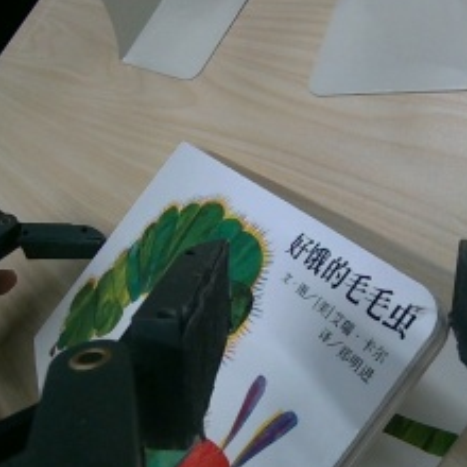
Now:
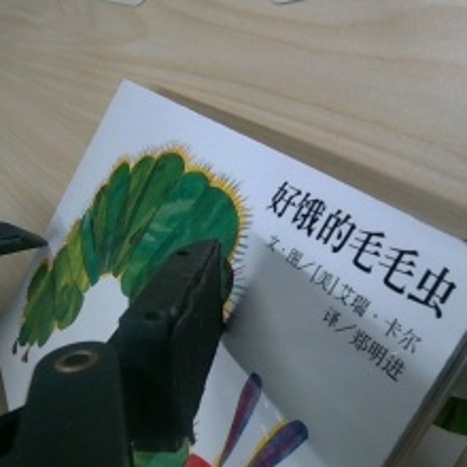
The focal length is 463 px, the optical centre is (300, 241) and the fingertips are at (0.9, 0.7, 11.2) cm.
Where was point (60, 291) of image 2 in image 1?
[102, 306]
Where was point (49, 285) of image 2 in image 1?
[92, 300]
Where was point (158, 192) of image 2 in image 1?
[199, 232]
